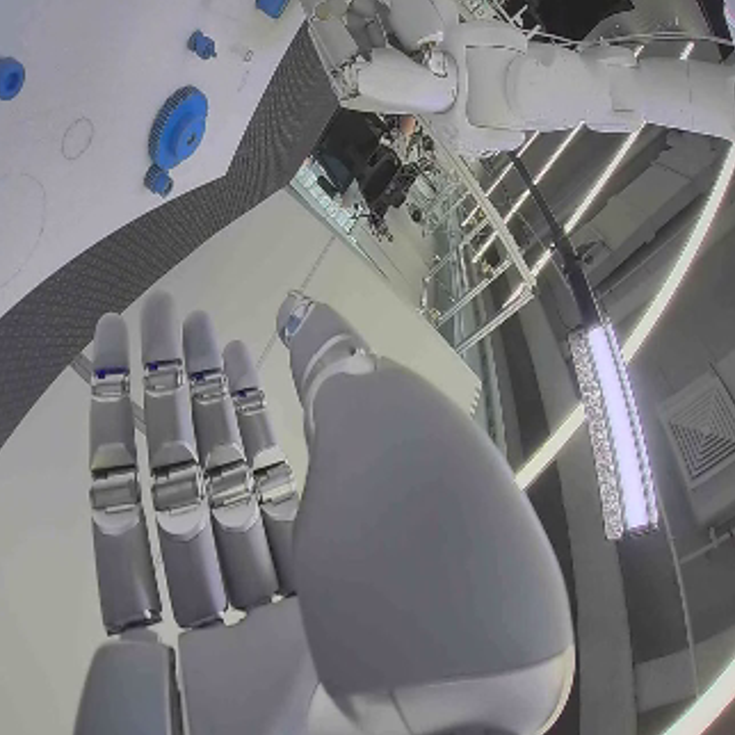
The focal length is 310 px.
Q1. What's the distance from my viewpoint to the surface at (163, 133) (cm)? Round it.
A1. In this image, the depth of the surface at (163, 133) is roughly 17 centimeters.

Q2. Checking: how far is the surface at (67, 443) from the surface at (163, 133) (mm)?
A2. Going straight from the surface at (67, 443) to the surface at (163, 133) covers 971 millimeters.

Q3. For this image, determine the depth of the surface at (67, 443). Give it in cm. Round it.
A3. From the viewpoint of this photo, the surface at (67, 443) is 66 centimeters away.

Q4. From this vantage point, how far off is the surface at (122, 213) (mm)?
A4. The surface at (122, 213) has a depth from the camera of 186 millimeters.

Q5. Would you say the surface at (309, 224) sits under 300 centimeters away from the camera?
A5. Yes.

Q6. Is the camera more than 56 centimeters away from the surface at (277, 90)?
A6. No.

